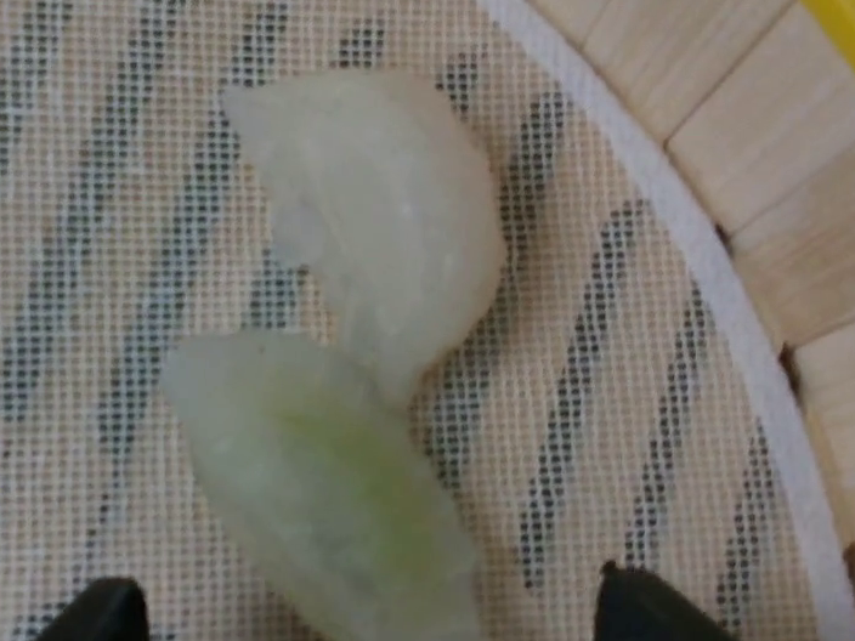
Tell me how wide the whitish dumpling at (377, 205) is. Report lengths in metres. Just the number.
0.029

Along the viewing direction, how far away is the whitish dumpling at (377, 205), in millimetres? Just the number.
142

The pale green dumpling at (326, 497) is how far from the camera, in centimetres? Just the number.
13.5

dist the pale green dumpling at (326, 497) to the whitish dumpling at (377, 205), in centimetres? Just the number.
3.8

